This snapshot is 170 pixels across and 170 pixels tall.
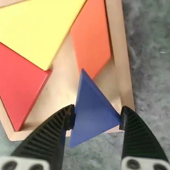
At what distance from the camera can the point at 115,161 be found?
0.516 feet

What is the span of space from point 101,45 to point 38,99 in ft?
0.247

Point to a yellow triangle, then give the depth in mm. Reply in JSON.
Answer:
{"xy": [33, 28], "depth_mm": 116}

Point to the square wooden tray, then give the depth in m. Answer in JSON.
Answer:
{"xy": [121, 53], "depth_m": 0.111}

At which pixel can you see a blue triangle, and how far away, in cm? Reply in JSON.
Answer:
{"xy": [91, 110], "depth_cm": 10.8}

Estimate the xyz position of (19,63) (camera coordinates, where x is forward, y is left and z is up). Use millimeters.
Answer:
(127, 50, 17)

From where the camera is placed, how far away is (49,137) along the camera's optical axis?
8.9 cm

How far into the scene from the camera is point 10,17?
11.6cm

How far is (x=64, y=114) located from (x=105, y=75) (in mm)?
44

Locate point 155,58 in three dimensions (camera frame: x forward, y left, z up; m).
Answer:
(0.116, -0.053, 0.020)

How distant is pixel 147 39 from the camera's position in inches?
4.45

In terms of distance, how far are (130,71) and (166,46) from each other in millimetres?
30

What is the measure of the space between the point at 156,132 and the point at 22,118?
11.9cm

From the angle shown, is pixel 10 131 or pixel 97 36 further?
pixel 10 131

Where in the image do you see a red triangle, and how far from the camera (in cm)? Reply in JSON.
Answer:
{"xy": [11, 77], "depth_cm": 13.2}

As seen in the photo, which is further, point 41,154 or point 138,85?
point 138,85

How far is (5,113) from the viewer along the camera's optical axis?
147 millimetres

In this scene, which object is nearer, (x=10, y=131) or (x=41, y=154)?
(x=41, y=154)

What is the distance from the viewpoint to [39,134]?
0.091 m

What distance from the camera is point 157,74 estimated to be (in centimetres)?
12.0

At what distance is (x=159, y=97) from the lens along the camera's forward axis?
126mm
